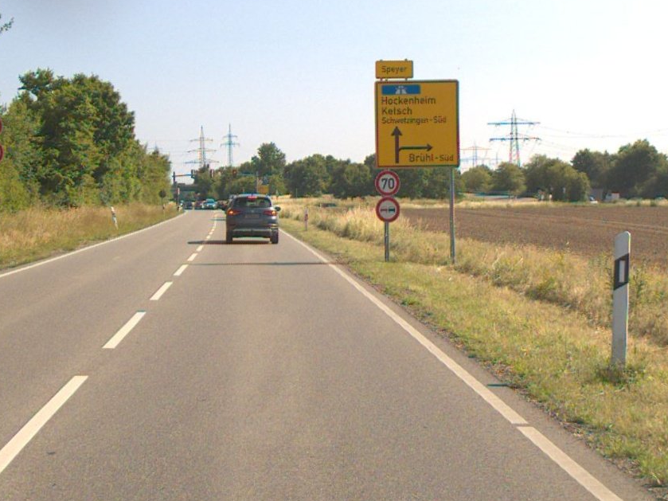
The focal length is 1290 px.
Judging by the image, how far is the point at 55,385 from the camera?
34.1 ft

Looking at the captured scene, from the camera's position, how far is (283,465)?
731cm

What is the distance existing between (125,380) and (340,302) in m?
8.27

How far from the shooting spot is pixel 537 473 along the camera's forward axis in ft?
23.8

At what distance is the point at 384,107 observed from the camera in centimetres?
3083

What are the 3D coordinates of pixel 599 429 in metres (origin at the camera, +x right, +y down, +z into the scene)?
(1.79, 1.15, 8.81)

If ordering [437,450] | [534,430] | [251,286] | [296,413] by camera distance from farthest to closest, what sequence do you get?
[251,286], [296,413], [534,430], [437,450]

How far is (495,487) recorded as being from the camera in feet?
22.0

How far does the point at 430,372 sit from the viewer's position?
11.2 metres

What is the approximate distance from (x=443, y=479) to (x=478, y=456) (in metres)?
0.65

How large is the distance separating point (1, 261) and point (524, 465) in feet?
76.0

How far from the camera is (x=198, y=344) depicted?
13.2 m

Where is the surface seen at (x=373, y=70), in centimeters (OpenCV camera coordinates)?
(102, -448, 3350)

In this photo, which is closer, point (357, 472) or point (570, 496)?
point (570, 496)

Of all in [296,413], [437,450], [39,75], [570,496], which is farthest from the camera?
[39,75]

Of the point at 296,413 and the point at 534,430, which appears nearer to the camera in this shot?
the point at 534,430

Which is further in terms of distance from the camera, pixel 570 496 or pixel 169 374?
pixel 169 374

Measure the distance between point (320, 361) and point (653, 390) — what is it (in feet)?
10.4

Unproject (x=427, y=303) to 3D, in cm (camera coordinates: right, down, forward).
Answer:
(132, 71, 1830)

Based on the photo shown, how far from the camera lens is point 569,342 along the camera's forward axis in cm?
1368

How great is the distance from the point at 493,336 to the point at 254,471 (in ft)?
24.1

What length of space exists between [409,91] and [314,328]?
54.3 feet

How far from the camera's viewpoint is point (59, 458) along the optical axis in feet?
24.5
